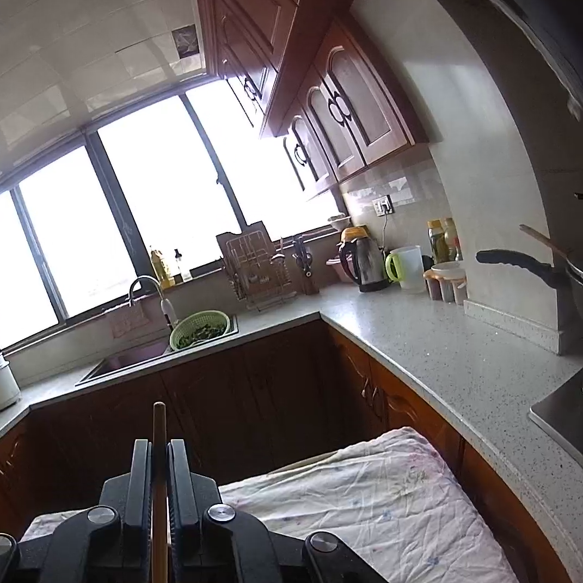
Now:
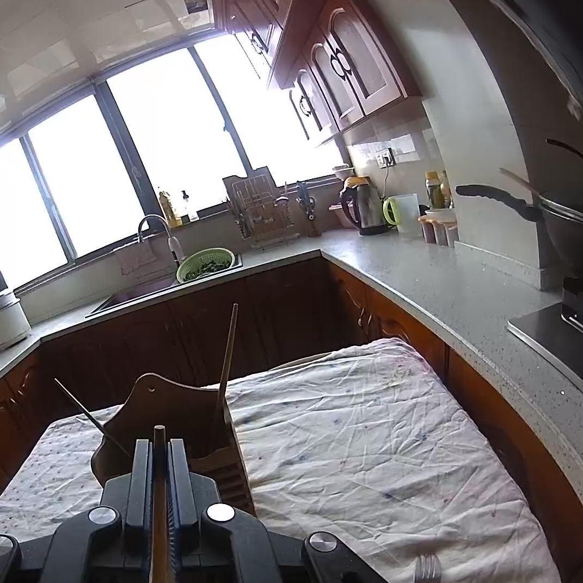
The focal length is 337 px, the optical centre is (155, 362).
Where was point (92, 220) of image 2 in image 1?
[83, 277]
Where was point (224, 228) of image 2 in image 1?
[217, 288]
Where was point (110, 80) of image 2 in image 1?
[101, 130]
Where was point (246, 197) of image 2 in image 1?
[241, 255]
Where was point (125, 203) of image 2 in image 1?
[115, 261]
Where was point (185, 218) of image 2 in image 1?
[177, 277]
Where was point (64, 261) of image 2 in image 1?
[55, 321]
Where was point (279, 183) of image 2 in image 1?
[274, 237]
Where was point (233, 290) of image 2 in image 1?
[230, 356]
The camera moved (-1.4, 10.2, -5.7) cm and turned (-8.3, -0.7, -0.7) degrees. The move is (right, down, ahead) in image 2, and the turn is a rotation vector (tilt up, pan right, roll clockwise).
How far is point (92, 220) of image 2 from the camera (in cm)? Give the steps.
In image 1: (83, 277)
Lens distortion: too large to triangulate
Estimated depth ≈ 212.9 cm
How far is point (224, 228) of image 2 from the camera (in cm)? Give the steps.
In image 1: (217, 288)
Lens distortion: too large to triangulate
Estimated depth ≈ 175.7 cm
